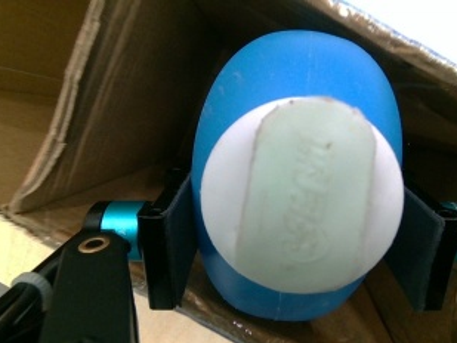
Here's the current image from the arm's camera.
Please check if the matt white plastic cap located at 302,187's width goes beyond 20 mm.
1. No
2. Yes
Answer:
2
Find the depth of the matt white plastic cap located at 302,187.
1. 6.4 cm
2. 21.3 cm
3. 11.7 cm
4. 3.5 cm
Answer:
1
